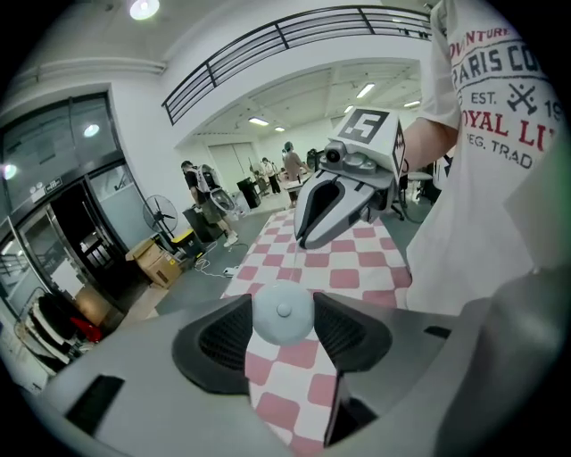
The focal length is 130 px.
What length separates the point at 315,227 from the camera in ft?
0.479

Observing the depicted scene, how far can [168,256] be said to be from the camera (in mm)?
1915

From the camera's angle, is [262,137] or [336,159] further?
[262,137]

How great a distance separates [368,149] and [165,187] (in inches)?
143.90

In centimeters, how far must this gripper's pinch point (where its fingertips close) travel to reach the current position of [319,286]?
28.9

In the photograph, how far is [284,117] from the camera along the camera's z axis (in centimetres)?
439.8

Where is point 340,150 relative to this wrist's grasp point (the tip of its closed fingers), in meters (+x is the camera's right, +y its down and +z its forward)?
(0.061, -0.147, 0.031)

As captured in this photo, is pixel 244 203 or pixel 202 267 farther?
pixel 244 203

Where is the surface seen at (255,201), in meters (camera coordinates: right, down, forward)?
(-0.966, -0.988, 4.693)

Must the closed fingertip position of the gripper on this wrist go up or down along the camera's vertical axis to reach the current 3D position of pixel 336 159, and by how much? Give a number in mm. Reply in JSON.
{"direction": "up", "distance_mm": 141}

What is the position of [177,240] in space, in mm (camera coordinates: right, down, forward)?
(-1897, 208, 2059)

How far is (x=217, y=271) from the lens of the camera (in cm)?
184.6

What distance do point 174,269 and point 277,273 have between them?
2.506 meters

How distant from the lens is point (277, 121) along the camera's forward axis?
4.734 metres

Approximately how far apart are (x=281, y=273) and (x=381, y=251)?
34.2 centimetres

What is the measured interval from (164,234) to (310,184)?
3842 millimetres

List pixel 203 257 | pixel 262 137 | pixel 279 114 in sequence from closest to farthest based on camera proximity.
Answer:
pixel 203 257, pixel 279 114, pixel 262 137

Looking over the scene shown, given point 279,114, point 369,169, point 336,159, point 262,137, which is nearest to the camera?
point 369,169

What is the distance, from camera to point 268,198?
5315mm

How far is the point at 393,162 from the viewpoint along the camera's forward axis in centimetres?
11.3

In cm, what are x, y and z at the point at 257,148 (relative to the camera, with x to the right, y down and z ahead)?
(-126.0, -400.8, 607.5)

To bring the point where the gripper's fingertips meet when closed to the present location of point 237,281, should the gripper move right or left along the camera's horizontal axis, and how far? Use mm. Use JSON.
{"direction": "left", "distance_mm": 178}

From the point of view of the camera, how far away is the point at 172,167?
2.553 metres

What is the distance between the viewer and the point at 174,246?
113.27 inches

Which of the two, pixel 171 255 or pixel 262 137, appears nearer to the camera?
pixel 171 255

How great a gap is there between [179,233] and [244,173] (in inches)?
152.27

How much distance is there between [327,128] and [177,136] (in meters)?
6.250
